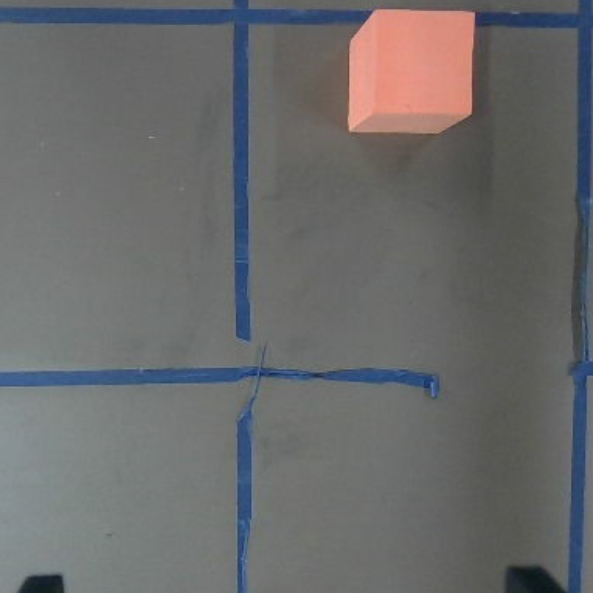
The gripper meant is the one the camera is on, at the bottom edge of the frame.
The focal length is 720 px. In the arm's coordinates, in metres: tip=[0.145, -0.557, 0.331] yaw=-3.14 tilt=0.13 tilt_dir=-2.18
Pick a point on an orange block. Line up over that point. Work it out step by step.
Orange block: pixel (412, 55)
Where the gripper would land: (214, 413)
Error right in the image ≈ 0.118 m
Error up in the image ≈ 0.217 m
Image right, in the arm's axes = (cos(yaw), sin(yaw)) = (cos(-3.14), sin(-3.14)) = (-1.000, -0.002)
Image up, in the arm's axes = (-sin(yaw), cos(yaw)) = (0.002, -1.000)
Move = error right * image right + error up * image up = 0.118 * (-1.000, -0.002) + 0.217 * (0.002, -1.000) = (-0.118, -0.217) m
Goal = tip + move = (0.145, -0.557) + (-0.118, -0.217) = (0.027, -0.774) m
Distance to move = sqrt((-0.118)^2 + (-0.217)^2) = 0.247 m
Already lined up (within 0.02 m)? 0.247 >= 0.02, so no
